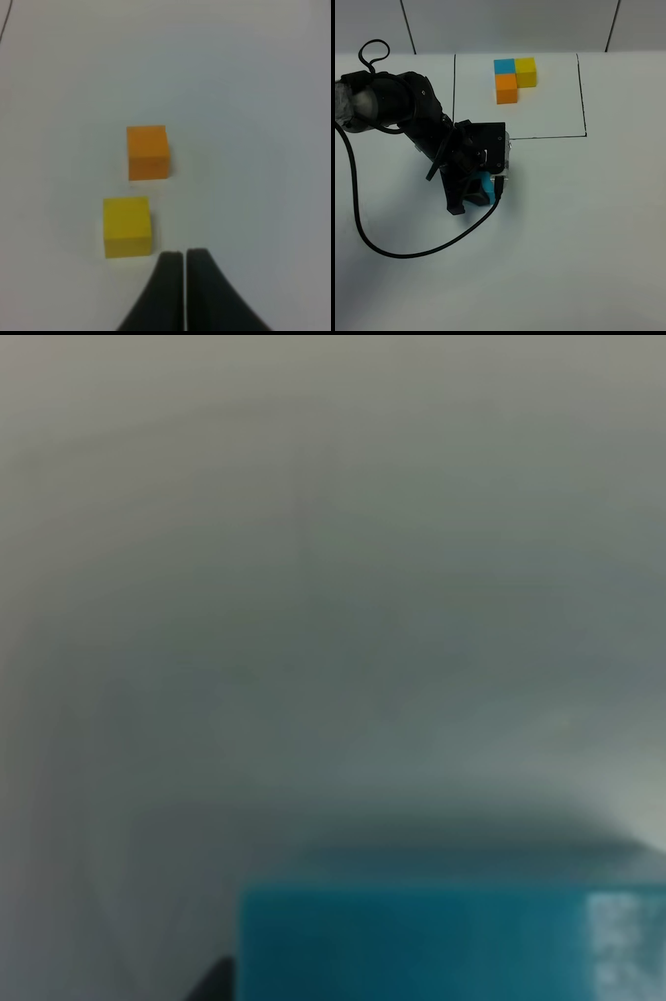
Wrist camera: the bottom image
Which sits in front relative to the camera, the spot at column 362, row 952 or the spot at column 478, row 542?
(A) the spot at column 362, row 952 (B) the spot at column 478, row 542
(A)

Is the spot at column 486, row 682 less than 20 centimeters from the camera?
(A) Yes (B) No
(A)

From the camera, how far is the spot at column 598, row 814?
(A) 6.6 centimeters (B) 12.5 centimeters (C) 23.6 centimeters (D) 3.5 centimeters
(B)

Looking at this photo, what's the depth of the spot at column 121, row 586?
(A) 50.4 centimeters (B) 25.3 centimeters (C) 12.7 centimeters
(C)

